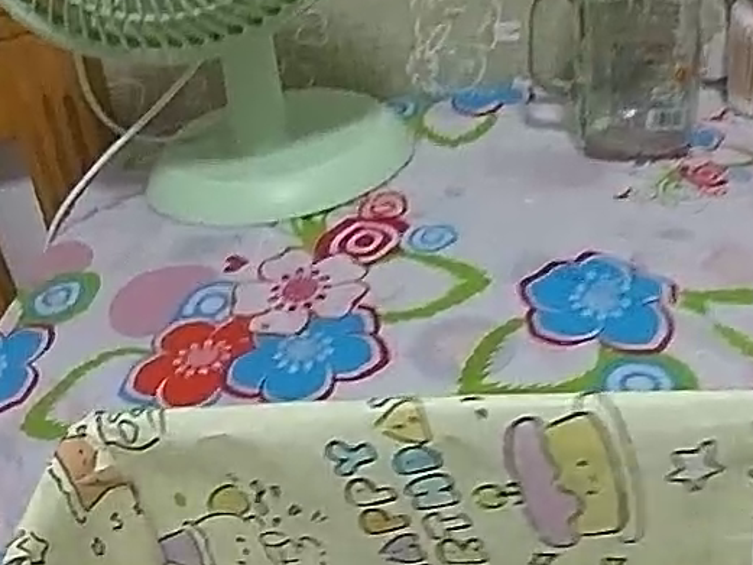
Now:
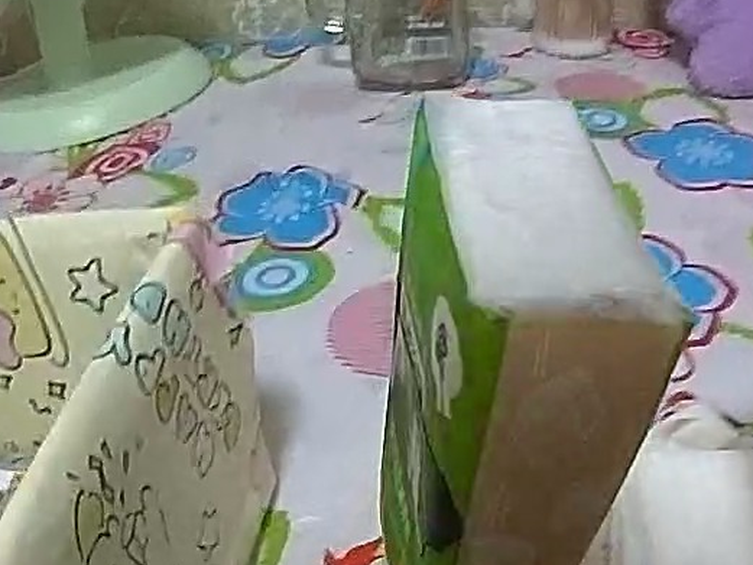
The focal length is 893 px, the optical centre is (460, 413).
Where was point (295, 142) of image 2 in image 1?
[563, 222]
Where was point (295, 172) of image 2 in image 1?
[587, 260]
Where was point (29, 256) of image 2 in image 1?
[628, 437]
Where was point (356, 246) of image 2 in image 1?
[704, 349]
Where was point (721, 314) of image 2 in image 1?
out of view
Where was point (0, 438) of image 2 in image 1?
out of view
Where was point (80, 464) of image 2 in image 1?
out of view
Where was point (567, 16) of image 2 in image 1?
out of view
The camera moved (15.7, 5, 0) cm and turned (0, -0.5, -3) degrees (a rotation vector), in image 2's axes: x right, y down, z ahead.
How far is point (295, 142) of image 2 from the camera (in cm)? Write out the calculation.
Match in image 1: (563, 222)
Lens distortion: too large to triangulate
Depth ≈ 47.4 cm
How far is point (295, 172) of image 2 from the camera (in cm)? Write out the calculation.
Match in image 1: (587, 260)
Lens distortion: too large to triangulate
Depth ≈ 44.0 cm
